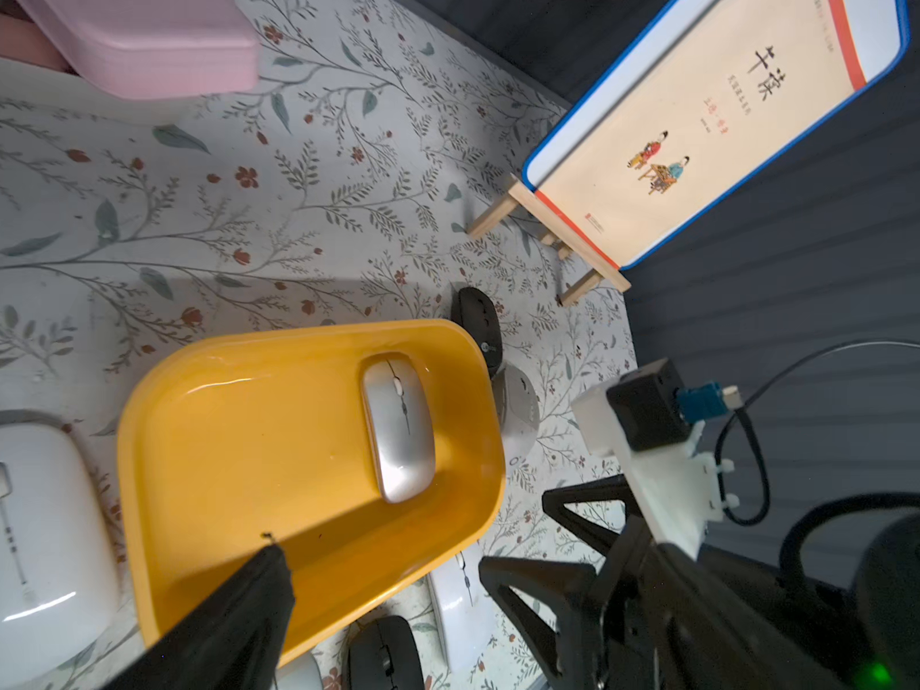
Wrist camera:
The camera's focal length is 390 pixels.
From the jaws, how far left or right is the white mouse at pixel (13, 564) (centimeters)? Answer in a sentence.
Relative to the jaws, the side-to-side position of the white mouse at pixel (13, 564) is 19.5 centimeters left.
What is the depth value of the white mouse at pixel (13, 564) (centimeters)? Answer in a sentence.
The z-distance from the camera to the white mouse at pixel (13, 564) is 16.7 centimeters.
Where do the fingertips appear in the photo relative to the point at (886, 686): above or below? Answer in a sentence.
The fingertips appear above the point at (886, 686) in the photo.
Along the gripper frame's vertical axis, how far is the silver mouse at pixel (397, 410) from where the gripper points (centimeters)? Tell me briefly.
Move the gripper 9.6 centimeters down.
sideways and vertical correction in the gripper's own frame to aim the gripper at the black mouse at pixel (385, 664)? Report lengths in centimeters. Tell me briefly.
Move 5.5 centimeters left and 22.6 centimeters down.
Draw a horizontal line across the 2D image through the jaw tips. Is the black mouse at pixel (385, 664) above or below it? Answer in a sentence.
The black mouse at pixel (385, 664) appears below the jaw tips in the 2D image.
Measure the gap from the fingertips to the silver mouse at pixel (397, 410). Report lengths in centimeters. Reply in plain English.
Distance from the fingertips to the silver mouse at pixel (397, 410): 22.0 centimeters.
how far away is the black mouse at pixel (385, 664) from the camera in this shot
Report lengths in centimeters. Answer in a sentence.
Along the camera's viewing axis, the black mouse at pixel (385, 664) is 27.5 centimeters out.
